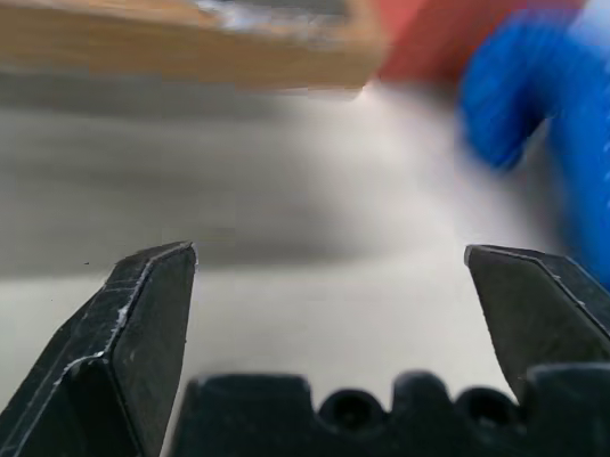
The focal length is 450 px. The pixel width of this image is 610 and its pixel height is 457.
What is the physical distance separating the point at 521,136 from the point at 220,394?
0.947 feet

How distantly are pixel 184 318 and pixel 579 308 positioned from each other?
0.07 meters

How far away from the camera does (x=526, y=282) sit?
8.1cm

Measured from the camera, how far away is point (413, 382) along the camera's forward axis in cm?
6.0

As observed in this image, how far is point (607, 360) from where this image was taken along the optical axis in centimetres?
6.0

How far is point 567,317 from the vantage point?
68 millimetres

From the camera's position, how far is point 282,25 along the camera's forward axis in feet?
0.39

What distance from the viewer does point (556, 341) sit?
7.1 centimetres

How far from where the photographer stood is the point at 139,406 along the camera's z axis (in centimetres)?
6.4

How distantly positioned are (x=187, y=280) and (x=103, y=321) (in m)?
0.04

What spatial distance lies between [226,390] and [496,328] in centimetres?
6.3

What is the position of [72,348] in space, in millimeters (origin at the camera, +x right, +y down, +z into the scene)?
(-31, 16, 59)

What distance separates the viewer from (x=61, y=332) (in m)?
0.06

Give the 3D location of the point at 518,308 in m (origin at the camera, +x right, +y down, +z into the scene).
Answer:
(0.040, 0.015, 0.083)

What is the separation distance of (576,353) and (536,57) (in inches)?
9.61

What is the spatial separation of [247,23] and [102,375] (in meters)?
0.09

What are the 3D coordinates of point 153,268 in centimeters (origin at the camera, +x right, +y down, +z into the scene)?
(-2.6, 0.7, 7.8)

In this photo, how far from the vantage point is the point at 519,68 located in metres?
0.26
